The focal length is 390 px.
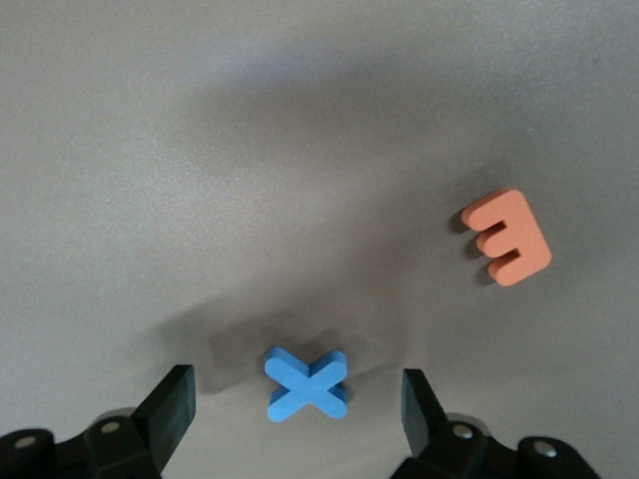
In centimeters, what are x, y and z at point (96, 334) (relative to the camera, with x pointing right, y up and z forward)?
(-9.0, -3.6, 15.3)

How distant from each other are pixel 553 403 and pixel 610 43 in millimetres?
135

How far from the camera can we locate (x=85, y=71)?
12.9cm

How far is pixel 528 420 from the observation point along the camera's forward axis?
0.161 metres

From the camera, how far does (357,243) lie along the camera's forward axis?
0.143 m

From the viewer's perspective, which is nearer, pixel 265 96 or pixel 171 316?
pixel 265 96

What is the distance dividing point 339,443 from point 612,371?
0.115 meters

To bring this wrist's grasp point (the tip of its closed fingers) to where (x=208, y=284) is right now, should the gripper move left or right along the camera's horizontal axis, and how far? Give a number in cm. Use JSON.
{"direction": "left", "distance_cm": 3.3}

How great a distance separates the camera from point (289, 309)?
15.0 cm

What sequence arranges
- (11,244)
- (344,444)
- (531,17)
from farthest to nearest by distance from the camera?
(344,444) → (11,244) → (531,17)

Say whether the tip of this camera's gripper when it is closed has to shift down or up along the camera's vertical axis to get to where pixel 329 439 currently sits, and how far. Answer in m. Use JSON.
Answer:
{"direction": "down", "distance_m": 0.022}

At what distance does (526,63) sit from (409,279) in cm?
8.3

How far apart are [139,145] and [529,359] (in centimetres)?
16.9

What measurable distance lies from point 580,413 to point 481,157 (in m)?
0.116

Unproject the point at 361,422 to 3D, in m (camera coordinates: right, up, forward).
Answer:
(0.017, -0.075, 0.162)

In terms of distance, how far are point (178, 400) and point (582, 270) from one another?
0.513 feet

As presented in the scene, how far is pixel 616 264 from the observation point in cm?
14.3

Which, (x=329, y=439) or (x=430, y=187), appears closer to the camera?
(x=430, y=187)

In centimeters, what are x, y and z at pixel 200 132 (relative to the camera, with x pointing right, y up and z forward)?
(-4.2, 3.9, 13.3)

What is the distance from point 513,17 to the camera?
0.403 feet

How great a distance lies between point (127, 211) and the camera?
14.0 centimetres

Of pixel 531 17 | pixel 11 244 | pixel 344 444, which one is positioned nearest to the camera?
pixel 531 17

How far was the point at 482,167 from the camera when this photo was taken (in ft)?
0.442

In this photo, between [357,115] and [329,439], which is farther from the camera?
[329,439]

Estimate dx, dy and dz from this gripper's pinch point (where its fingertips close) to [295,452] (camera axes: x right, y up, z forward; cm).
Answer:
(-0.2, -2.8, 0.2)

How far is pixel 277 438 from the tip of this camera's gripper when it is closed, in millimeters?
23

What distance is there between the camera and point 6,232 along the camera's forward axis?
14.3cm
